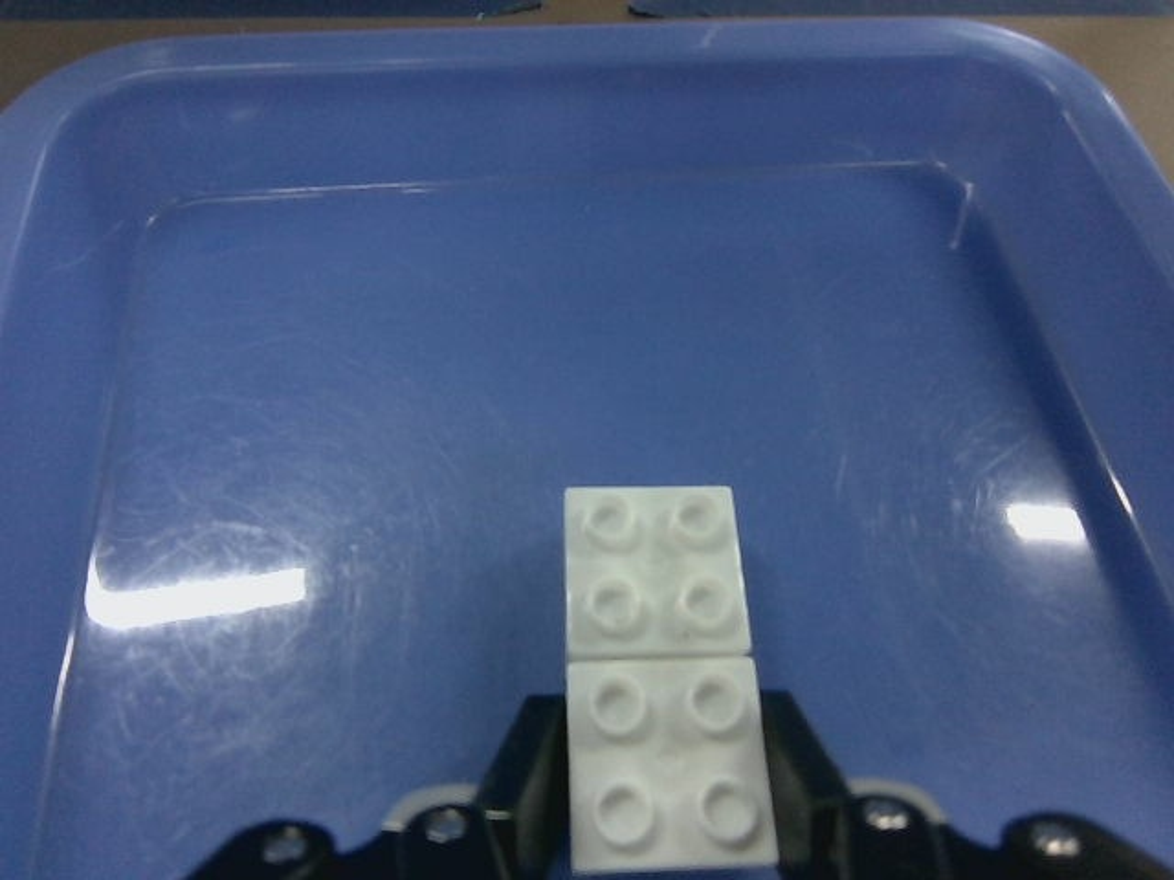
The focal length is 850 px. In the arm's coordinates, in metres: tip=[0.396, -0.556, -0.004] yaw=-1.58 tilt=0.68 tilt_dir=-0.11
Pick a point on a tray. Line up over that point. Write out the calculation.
Tray: pixel (349, 294)
Going straight down, the gripper lands at: (653, 746)
Gap right in the picture ≈ -0.069 m
Gap up in the picture ≈ 0.103 m
Picture right, in the arm's axes = (cos(yaw), sin(yaw)) = (cos(-1.58), sin(-1.58)) = (-0.009, -1.000)
Picture up, in the arm's axes = (-sin(yaw), cos(yaw)) = (1.000, -0.009)
Move = gap right × picture right + gap up × picture up = -0.069 × (-0.009, -1.000) + 0.103 × (1.000, -0.009) = (0.104, 0.068) m
New position = tip + move = (0.396, -0.556) + (0.104, 0.068) = (0.500, -0.488) m
Distance to move = √(0.104² + 0.068²) = 0.124 m
Already lined up (within 0.02 m)? 0.124 ≥ 0.02, so no
